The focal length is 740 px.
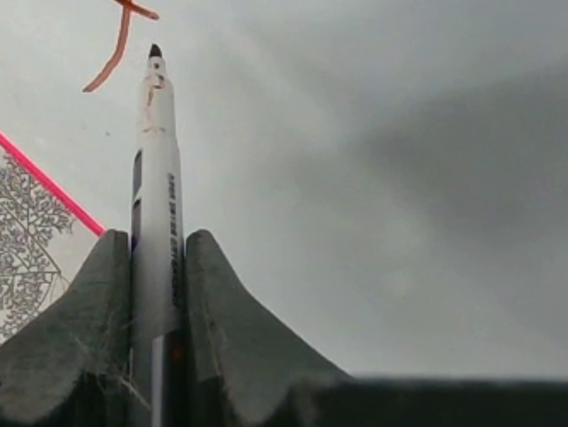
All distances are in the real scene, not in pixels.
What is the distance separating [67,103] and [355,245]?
11.3 centimetres

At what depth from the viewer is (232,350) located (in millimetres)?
86

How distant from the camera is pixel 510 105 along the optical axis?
177 millimetres

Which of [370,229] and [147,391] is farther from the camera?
[370,229]

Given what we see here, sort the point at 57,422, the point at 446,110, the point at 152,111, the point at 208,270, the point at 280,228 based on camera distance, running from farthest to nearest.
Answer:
the point at 280,228, the point at 446,110, the point at 152,111, the point at 208,270, the point at 57,422

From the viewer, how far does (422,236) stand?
0.708 feet

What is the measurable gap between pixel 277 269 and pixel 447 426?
219 millimetres

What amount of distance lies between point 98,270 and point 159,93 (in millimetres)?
63

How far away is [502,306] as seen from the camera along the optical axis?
0.215 metres

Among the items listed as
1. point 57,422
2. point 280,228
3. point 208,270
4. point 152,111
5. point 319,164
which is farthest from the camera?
point 280,228

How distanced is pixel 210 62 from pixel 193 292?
0.374 feet

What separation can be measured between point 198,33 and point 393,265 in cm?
8.9

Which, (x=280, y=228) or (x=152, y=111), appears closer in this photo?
(x=152, y=111)

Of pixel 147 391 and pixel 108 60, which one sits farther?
pixel 108 60

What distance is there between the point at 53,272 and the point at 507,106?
0.707ft

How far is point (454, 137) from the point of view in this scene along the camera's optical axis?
191 millimetres

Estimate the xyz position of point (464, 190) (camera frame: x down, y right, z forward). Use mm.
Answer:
(-6, 45, 199)

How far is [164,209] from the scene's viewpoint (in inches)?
5.54

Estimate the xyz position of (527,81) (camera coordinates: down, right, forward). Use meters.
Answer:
(-0.029, 0.053, 0.170)

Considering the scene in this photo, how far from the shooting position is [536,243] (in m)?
0.197

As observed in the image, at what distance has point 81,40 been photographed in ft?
0.764

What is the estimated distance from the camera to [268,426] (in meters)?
0.044

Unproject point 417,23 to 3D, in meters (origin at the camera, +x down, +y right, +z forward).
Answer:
(-0.043, 0.029, 0.171)
